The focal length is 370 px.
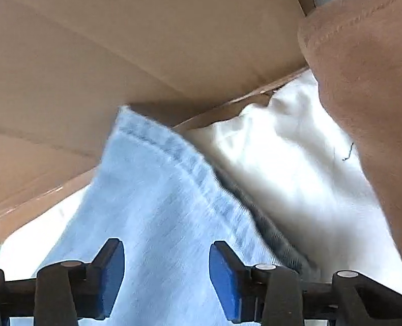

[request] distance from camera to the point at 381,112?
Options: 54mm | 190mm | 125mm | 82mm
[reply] 125mm
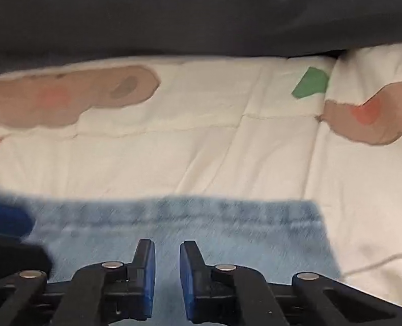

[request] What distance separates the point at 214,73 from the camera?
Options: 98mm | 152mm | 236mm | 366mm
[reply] 366mm
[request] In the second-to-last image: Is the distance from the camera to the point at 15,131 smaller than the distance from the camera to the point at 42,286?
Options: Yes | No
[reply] No
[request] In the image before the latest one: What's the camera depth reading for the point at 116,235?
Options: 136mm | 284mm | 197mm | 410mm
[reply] 284mm
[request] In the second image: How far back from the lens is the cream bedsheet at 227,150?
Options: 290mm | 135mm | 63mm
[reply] 290mm
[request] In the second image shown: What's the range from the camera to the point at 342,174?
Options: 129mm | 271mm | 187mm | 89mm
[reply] 271mm
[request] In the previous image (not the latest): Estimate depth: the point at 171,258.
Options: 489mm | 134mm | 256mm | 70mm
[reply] 256mm
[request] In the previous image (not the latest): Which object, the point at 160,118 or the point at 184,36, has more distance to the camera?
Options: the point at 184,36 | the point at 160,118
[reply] the point at 160,118
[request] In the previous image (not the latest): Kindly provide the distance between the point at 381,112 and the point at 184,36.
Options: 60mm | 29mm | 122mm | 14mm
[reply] 122mm
